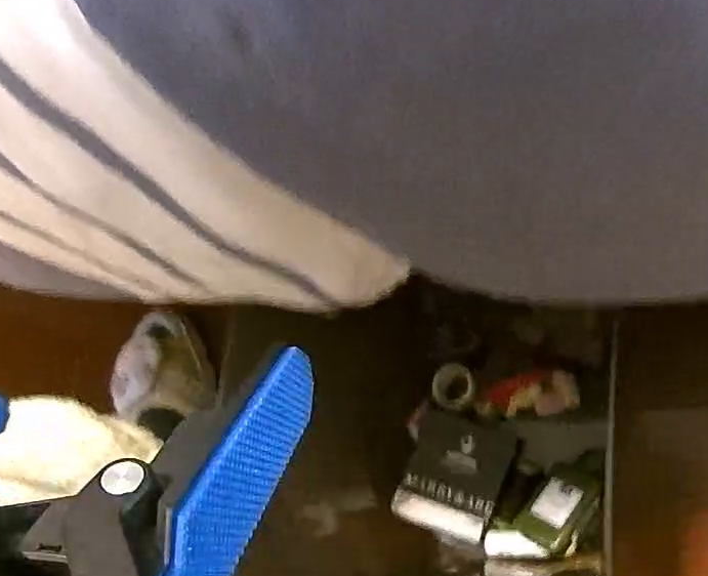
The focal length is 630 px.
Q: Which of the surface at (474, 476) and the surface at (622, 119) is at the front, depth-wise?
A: the surface at (622, 119)
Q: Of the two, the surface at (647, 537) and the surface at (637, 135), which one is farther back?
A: the surface at (647, 537)
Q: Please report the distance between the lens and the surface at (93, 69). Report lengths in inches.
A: 5.2 inches
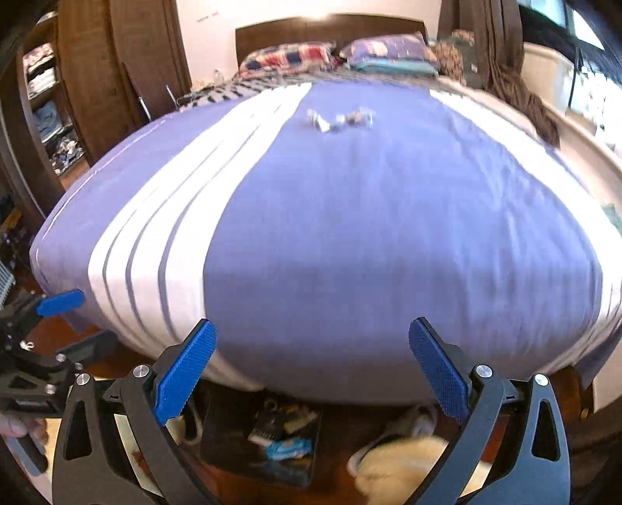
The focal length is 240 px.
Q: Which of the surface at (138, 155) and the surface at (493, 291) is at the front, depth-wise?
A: the surface at (493, 291)
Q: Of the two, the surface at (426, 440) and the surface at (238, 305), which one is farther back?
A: the surface at (426, 440)
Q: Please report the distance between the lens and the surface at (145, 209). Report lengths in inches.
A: 9.8 inches
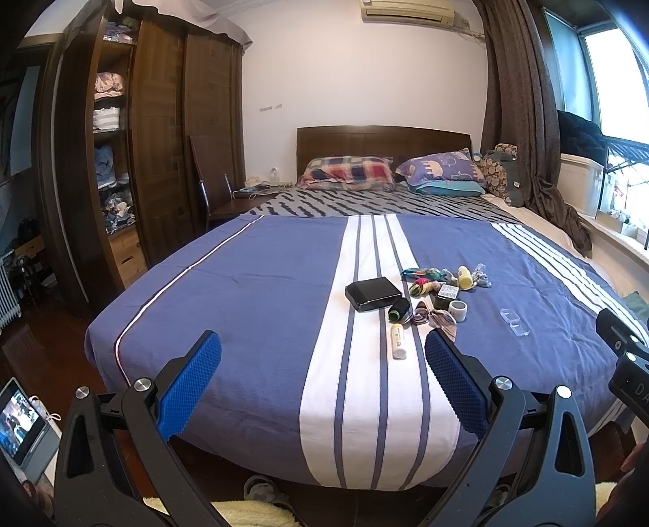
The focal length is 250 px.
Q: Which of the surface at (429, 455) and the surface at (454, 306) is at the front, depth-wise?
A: the surface at (429, 455)
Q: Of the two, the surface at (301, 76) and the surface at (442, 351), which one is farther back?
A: the surface at (301, 76)
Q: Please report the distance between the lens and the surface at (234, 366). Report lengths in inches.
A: 12.8 inches
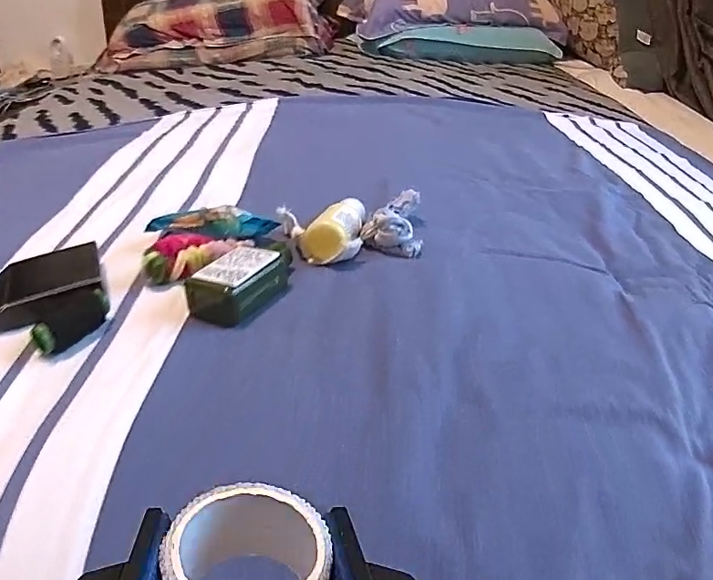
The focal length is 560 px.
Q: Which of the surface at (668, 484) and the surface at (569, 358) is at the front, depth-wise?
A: the surface at (668, 484)
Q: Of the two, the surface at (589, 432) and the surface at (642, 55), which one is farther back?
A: the surface at (642, 55)
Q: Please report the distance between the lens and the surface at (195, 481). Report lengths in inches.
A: 8.8 inches
